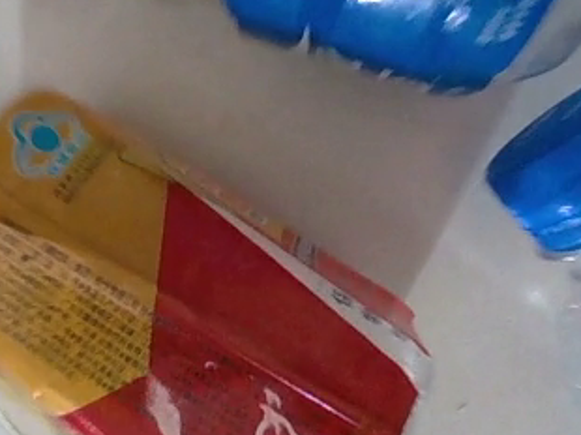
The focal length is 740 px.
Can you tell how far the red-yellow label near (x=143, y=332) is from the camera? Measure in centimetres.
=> 12.0 cm
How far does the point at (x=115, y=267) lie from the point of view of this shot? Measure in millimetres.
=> 121 mm
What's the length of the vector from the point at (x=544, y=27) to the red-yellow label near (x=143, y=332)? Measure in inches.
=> 3.0 in
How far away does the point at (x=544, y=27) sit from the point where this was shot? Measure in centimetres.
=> 11.5 cm
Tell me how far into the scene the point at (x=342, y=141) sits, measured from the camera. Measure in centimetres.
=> 16.8 cm
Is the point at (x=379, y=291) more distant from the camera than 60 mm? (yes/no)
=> yes
